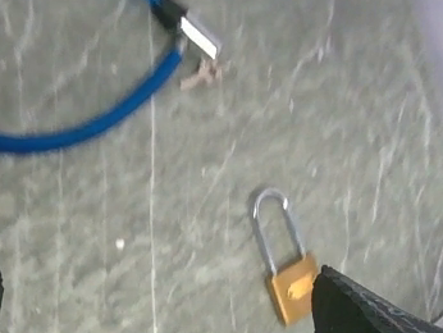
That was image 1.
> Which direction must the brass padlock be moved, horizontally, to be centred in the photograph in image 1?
left
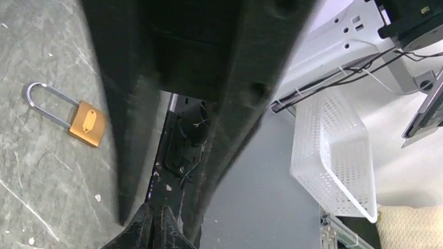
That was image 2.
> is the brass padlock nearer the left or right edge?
left
